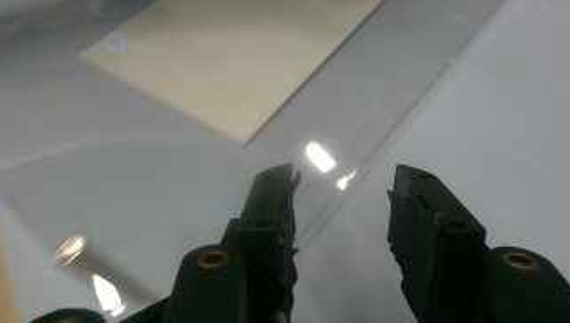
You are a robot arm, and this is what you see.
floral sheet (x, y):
not in view
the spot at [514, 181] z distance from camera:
160mm
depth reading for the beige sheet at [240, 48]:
232mm
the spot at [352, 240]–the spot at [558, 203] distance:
87mm
